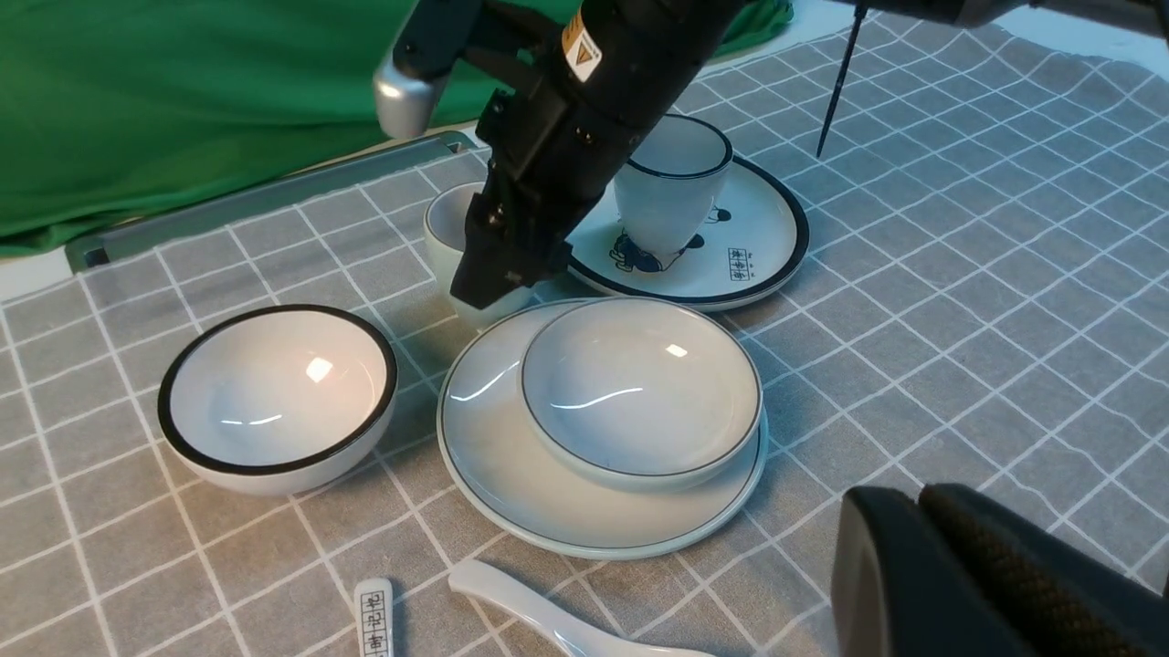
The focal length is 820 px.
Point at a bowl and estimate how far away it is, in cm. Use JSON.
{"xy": [281, 381], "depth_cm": 44.8}
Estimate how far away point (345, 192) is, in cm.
61.1
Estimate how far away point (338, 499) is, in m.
0.43
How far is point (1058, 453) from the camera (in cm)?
48.5
